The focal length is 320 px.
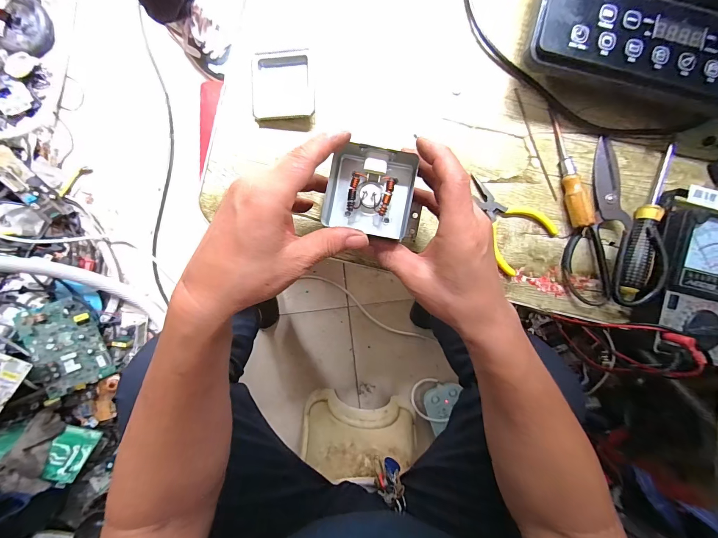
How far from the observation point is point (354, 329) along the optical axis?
0.86 m

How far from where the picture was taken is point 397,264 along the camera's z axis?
0.27m

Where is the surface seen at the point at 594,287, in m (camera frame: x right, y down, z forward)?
(0.287, 0.022, 0.385)

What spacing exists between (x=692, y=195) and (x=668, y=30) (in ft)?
0.58

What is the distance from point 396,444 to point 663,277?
561 mm

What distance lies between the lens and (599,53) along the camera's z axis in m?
0.31

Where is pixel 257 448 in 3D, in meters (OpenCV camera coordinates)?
(-0.135, 0.240, 0.421)

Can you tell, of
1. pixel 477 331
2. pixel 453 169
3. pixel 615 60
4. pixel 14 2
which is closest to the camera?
pixel 453 169

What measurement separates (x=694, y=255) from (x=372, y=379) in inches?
27.31

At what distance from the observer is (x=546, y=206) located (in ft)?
1.24

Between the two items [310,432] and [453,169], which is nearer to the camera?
[453,169]

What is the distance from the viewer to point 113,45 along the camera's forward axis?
78.1 cm

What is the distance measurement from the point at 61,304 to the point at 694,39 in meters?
1.17

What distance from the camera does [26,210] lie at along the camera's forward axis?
0.76m

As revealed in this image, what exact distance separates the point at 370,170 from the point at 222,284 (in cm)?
15.1

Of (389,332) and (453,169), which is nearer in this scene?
(453,169)

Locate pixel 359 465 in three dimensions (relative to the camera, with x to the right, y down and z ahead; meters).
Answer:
(0.001, 0.383, 0.615)

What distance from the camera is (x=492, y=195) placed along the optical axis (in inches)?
14.64

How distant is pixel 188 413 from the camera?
9.93 inches

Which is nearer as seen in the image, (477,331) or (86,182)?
(477,331)

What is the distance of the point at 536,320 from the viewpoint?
2.583 ft

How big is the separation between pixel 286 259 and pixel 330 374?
0.70 meters

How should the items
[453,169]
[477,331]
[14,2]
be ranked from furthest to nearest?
[14,2] → [477,331] → [453,169]
